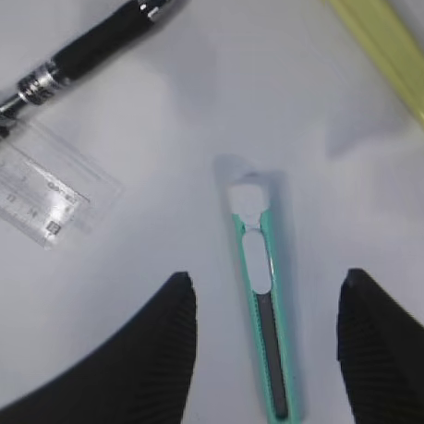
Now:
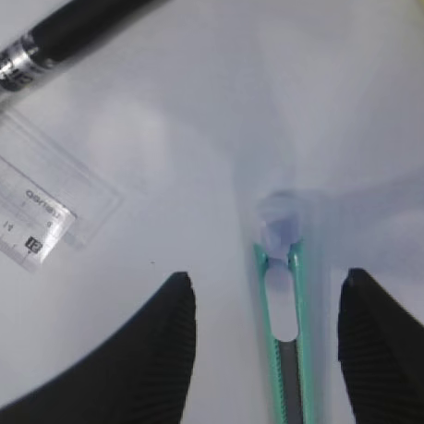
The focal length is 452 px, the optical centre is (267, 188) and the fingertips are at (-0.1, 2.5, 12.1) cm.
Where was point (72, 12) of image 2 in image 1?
[86, 40]
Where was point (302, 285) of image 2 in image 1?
[272, 245]
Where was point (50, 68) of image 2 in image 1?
[67, 85]
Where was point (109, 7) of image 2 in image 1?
[115, 36]
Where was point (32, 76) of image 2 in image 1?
[53, 92]
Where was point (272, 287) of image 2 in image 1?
[247, 247]
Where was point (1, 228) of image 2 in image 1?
[26, 215]
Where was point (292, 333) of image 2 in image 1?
[266, 286]
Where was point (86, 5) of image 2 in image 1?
[97, 34]
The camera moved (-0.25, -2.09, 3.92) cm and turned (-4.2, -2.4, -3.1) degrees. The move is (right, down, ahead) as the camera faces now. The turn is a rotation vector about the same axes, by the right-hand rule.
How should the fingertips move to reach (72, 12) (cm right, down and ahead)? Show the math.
Same point in image 1: (86, 40)
Lens distortion: small
Without the rotation = (86, 40) rotated by (4.2, 2.4, 3.1) degrees = (112, -4)
Parallax in x = 112 - 72 = 40 px
Pixels from centre = 112 - 267 = -155 px
Depth = (focal length × move right - pixels from centre × move ahead) / parallax = (452 × (-0.25) - (-155) × 3.92) / 40 = (-113 - (-607.6)) / 40 = 494.6 / 40 = 12.4 cm
Right of the camera = (x - centre x) × depth / focal length = (72 - 267) × 12.4 / 452 = -5.3 cm
Down from the camera = (y - centre y) × depth / focal length = (12 - 188) × 12.4 / 452 = -4.8 cm
From the fingertips = (right, down, depth) - fingertips = (-5.3, -4.8, 12.4) - (-0.1, 2.5, 12.1) = (-5.2, -7.3, 0.3) cm
Is that point where the fingertips would close? no
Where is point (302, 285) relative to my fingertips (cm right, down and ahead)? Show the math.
Same point in image 1: (272, 245)
Lens distortion: small
Without the rotation = (272, 245) rotated by (4.2, 2.4, 3.1) degrees = (289, 212)
Parallax in y = 212 - 285 = -73 px
Pixels from centre = 212 - 188 = 24 px
Depth = (focal length × move down - pixels from centre × move ahead) / parallax = (452 × (-2.09) - 24 × 3.92) / (-73) = (-944.68 - 94.08) / (-73) = -1038.76 / (-73) = 14.2 cm
Right of the camera = (x - centre x) × depth / focal length = (302 - 267) × 14.2 / 452 = 1.1 cm
Down from the camera = (y - centre y) × depth / focal length = (285 - 188) × 14.2 / 452 = 3.0 cm
From the fingertips = (right, down, depth) - fingertips = (1.1, 3.0, 14.2) - (-0.1, 2.5, 12.1) = (1.2, 0.5, 2.1) cm
Is that point where the fingertips would close? no
